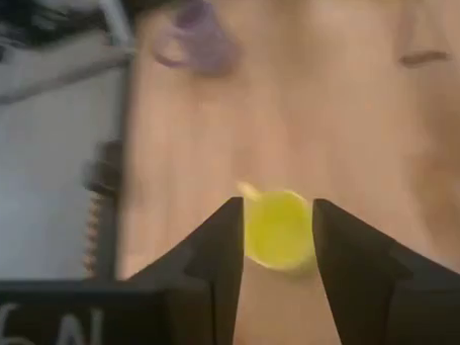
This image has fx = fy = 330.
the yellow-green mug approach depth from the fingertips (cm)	23.7
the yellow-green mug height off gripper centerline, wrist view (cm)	15.2 down
